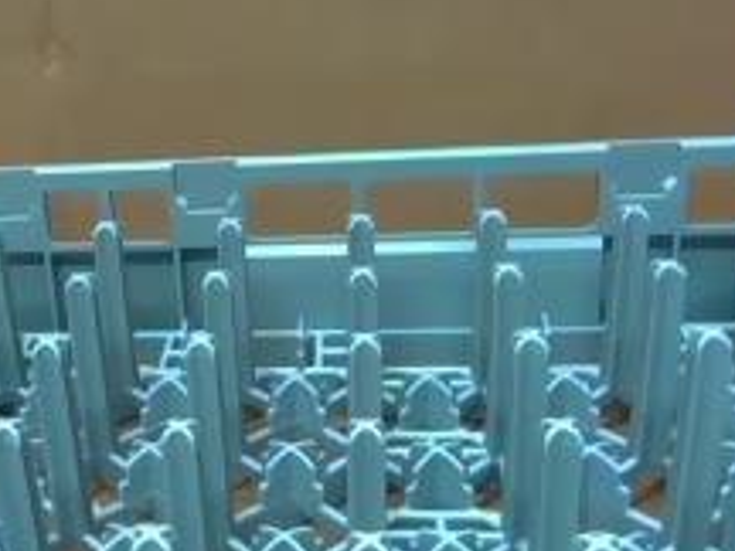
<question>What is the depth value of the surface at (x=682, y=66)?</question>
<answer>The surface at (x=682, y=66) sits about 58.4 cm away.</answer>
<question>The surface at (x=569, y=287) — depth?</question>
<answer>The surface at (x=569, y=287) sits about 50.2 cm away.</answer>
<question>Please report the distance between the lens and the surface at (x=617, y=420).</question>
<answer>About 48.7 cm from the camera.</answer>
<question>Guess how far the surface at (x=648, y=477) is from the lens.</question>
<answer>Somewhere near 45.1 cm.</answer>
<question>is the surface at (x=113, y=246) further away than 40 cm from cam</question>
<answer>Yes</answer>
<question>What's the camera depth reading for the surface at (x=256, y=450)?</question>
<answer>It's about 44.6 cm away.</answer>
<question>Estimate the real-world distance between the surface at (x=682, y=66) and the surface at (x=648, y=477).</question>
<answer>Looks like 22.7 cm.</answer>
